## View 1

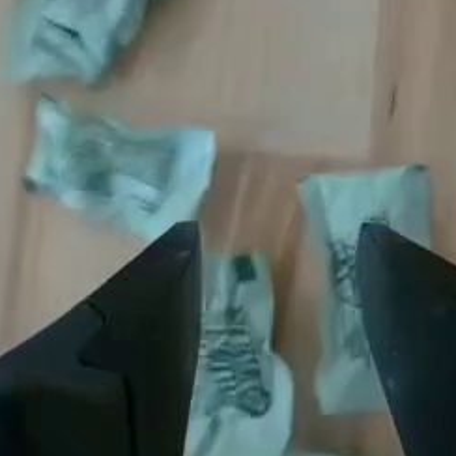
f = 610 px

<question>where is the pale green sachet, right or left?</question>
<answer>left</answer>
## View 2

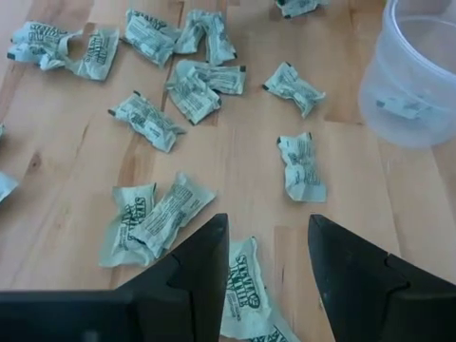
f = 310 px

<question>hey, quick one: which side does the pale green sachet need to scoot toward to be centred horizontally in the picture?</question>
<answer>left</answer>
